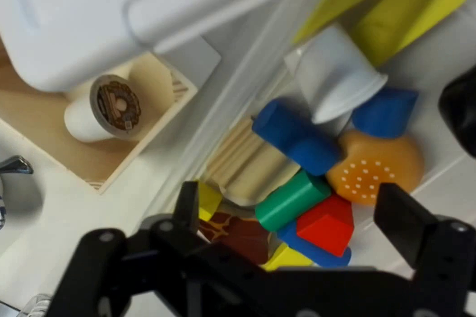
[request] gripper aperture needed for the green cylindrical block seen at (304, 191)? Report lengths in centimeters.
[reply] Close to 2.7 centimeters.
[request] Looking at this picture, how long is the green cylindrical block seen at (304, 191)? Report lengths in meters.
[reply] Approximately 0.063 meters.
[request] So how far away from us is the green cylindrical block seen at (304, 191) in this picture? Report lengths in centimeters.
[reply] 25.4 centimeters, roughly.
